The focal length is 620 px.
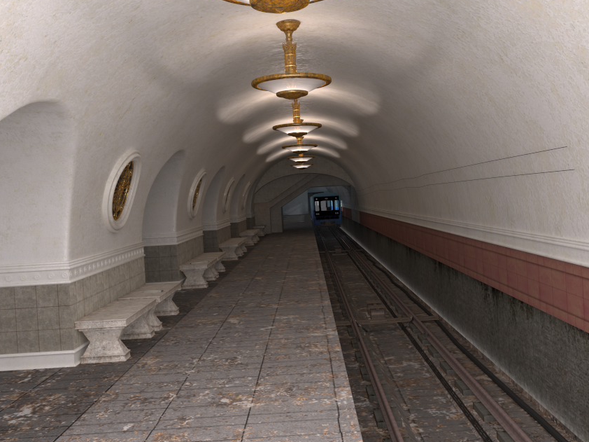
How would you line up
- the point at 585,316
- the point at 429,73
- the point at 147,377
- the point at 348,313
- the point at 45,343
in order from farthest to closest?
the point at 348,313
the point at 429,73
the point at 45,343
the point at 147,377
the point at 585,316

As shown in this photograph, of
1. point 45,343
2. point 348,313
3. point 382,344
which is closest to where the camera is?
point 45,343

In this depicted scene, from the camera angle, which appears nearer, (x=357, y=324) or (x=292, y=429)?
(x=292, y=429)

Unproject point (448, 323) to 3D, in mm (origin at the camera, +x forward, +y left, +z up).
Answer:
(13097, -3272, -2164)

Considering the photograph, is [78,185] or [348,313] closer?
[78,185]

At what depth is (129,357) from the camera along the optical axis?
25.0 ft

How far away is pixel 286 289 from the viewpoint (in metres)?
12.5

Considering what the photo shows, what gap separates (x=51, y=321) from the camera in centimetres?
740

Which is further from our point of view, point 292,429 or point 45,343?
point 45,343

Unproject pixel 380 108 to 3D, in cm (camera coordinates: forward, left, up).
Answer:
(1226, -171, 223)

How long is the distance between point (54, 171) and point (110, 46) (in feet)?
5.92

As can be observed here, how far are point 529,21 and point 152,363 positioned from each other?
17.6 ft

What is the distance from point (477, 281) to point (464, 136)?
2831 mm

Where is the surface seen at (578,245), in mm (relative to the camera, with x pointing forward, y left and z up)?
(6245, -2902, -251)

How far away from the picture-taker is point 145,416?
5.49 meters

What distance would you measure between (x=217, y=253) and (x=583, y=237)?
11290 mm

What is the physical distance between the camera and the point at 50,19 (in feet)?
15.8

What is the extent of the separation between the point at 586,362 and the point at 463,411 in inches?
84.4

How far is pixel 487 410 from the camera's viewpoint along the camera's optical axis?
769cm

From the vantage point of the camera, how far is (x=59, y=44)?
524 centimetres

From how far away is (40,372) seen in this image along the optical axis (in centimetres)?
724

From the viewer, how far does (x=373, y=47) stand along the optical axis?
8358mm

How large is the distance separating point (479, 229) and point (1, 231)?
6803 millimetres
